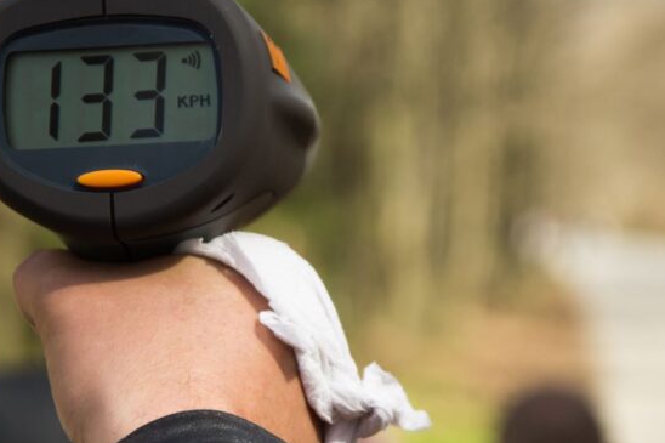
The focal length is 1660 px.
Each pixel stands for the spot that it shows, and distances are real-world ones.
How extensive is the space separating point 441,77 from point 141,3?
89.0ft

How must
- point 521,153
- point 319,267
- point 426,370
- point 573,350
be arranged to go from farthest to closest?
1. point 521,153
2. point 573,350
3. point 426,370
4. point 319,267

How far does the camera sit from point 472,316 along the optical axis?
38.2 m

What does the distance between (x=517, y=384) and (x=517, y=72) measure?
9362 millimetres

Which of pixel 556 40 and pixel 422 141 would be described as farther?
pixel 556 40

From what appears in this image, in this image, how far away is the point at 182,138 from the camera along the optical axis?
1.18 meters

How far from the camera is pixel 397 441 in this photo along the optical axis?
1658 centimetres

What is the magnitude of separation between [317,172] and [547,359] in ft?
45.4

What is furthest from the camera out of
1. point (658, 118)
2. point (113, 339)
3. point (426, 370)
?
point (658, 118)

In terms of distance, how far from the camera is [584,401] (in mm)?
3813

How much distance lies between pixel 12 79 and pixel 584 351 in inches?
1283

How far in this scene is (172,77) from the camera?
119cm

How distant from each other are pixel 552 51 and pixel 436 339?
11332mm

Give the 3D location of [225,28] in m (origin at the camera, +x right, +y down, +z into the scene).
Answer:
(-0.08, -0.14, 1.17)

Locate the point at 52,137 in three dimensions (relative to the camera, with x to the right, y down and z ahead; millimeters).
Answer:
(-202, -61, 1203)

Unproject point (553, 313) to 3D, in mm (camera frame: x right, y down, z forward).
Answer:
(5642, 2349, 42121)

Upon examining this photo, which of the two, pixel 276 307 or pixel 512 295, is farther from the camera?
pixel 512 295

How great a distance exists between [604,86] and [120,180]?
50.1 metres

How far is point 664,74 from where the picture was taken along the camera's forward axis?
54.8 m

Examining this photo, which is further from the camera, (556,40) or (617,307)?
(617,307)

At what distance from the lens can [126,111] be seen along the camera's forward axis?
1209 millimetres

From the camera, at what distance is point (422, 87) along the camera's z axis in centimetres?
2681

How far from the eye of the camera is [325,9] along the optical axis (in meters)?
23.2
